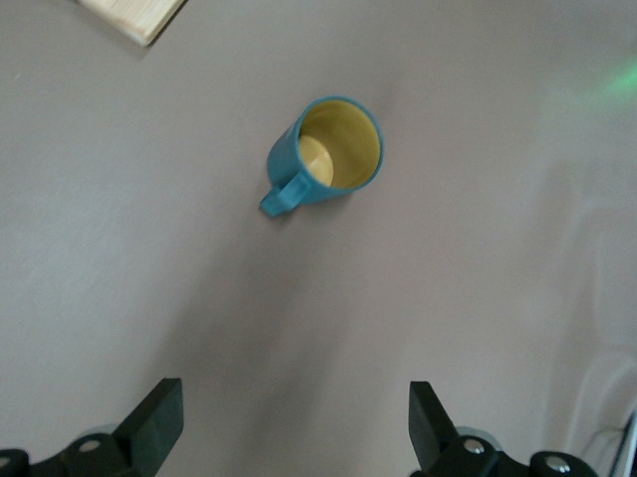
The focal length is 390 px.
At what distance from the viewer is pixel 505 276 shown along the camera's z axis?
52.2 cm

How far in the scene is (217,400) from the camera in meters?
0.361

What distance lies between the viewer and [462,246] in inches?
19.42

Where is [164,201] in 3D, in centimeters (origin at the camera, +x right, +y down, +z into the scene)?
(-14.3, -3.8, 35.1)

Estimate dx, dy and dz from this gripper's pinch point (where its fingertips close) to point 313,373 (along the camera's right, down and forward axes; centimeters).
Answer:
(0.1, 7.4, 23.7)

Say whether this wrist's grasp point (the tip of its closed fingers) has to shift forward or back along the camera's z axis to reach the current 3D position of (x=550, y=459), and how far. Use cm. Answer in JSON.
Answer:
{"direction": "back", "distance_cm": 6.8}

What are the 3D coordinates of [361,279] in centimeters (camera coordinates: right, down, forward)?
(4.5, 4.1, 43.1)

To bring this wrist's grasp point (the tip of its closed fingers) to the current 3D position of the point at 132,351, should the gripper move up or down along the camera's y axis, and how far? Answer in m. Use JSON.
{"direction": "down", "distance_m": 0.033}

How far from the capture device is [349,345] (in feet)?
1.380

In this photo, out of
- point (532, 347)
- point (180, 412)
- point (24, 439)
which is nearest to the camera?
point (180, 412)

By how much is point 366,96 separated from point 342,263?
19.6cm

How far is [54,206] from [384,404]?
381 millimetres

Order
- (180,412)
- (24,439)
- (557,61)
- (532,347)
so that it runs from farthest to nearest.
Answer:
(557,61), (532,347), (24,439), (180,412)

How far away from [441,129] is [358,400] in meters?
0.343

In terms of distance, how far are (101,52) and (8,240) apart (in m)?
0.178

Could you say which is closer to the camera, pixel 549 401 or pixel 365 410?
pixel 365 410

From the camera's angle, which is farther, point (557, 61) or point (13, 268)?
point (557, 61)

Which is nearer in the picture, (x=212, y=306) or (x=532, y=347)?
(x=212, y=306)

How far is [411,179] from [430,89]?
12.2 cm

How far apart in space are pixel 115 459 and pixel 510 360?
1.744 feet

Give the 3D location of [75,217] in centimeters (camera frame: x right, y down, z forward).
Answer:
(-20.7, -2.1, 32.2)

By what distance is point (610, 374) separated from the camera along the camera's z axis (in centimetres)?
60.7

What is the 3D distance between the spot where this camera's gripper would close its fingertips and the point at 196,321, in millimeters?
220

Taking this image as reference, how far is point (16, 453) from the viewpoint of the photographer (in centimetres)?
10.0

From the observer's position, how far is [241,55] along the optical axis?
38.7 cm

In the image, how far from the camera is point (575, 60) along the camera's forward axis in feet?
2.006

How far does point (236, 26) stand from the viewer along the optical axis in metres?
0.386
